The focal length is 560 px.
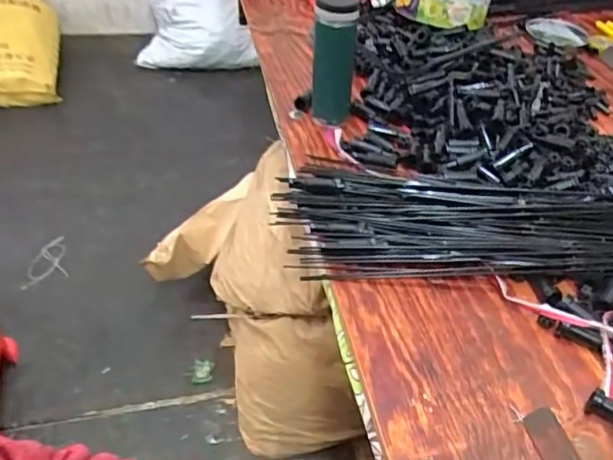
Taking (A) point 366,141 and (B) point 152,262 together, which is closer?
(A) point 366,141

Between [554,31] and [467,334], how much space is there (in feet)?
3.321

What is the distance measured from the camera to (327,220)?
699mm

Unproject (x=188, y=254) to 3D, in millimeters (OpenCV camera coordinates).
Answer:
(-309, 69, 1536)

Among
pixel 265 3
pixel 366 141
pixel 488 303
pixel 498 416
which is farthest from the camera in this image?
pixel 265 3

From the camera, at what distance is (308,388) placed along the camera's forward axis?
44.81 inches

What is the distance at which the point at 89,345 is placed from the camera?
5.404 feet

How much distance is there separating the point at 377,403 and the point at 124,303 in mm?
1338

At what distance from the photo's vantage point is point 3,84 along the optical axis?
2.582m

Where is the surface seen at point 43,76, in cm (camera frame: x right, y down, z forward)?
(-111.4, -65.2, 257.5)

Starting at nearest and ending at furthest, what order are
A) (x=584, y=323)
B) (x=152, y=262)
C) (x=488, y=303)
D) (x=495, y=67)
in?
(x=584, y=323) → (x=488, y=303) → (x=495, y=67) → (x=152, y=262)

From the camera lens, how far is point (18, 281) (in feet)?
5.669

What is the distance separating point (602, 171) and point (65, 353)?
4.792ft

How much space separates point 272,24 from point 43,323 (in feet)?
3.528

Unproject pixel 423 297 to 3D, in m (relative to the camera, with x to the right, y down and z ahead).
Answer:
(0.135, 0.077, 0.626)

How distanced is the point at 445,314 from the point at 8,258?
1650 millimetres

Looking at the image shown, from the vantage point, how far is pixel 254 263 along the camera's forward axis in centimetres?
113.7

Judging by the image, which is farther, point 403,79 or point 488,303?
point 403,79

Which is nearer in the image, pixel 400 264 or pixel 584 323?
pixel 584 323

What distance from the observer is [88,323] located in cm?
167.8

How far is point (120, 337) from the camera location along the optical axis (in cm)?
164.3

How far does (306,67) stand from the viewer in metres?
1.093

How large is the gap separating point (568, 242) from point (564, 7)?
1079mm
